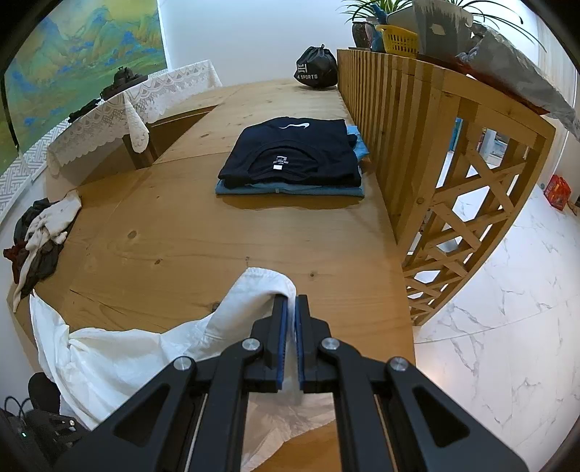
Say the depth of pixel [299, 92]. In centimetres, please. 107.0 centimetres
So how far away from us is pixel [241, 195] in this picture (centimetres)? 45.9 centimetres
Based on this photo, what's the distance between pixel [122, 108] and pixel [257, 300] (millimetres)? 749 millimetres
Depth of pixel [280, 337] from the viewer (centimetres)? 8.7 centimetres
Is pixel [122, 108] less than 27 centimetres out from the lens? Nope
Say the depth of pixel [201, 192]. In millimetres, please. 484 millimetres
